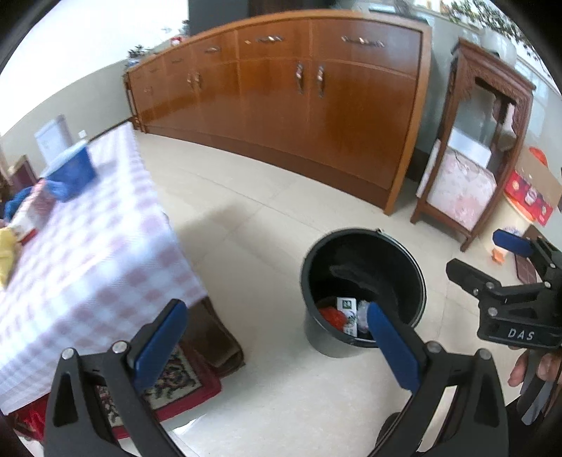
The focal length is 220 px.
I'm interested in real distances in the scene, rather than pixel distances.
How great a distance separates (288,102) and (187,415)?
1.11m

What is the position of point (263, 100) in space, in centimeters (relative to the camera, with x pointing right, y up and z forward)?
(-5.1, 62.6, 82.1)

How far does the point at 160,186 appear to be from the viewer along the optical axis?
101.6 centimetres

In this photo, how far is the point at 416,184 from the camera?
97.7 cm

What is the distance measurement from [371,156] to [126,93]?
2678 millimetres

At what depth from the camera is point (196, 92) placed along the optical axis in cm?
100.8

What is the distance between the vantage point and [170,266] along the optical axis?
0.15 m

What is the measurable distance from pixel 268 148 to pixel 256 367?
0.95 meters

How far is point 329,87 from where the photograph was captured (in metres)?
0.61

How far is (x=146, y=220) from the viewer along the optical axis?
5.50 inches

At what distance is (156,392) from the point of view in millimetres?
325

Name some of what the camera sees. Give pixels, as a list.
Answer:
- checked-cloth table (88,246)

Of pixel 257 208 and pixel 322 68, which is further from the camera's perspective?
pixel 257 208

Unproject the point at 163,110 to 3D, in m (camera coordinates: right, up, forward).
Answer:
(-0.901, 1.044, 1.335)

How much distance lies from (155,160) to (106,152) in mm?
1175

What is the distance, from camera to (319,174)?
92.5 centimetres

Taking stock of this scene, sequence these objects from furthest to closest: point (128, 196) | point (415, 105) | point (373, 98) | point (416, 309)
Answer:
1. point (373, 98)
2. point (415, 105)
3. point (416, 309)
4. point (128, 196)

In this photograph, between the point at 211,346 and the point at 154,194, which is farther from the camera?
the point at 211,346
